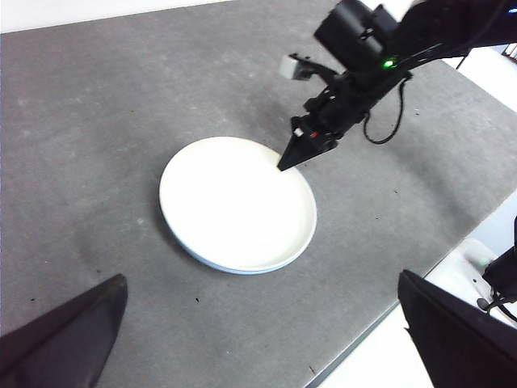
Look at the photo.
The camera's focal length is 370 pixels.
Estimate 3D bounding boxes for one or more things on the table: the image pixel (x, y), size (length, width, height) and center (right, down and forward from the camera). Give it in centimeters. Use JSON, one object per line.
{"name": "white plate", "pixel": [226, 200], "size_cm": [21.3, 20.7, 4.7], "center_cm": [-2.4, 1.5, 52.2]}

